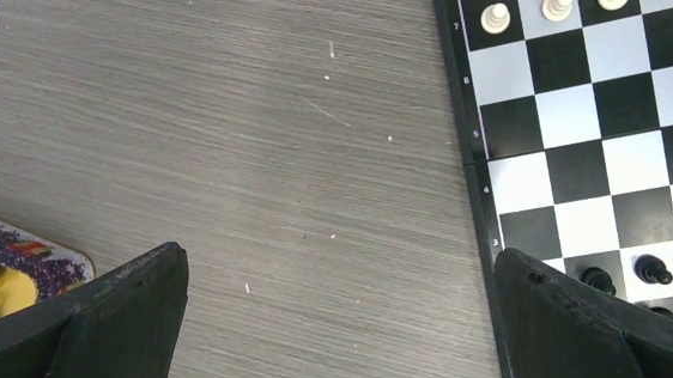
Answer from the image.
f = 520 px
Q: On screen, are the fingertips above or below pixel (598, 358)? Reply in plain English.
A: The fingertips appear above pixel (598, 358) in the picture.
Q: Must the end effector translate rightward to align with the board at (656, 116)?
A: Yes
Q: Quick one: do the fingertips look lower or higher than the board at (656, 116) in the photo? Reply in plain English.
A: In the photo, the fingertips appear lower than the board at (656, 116).
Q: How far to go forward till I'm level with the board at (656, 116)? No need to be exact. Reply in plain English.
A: Around 134 millimetres to go.
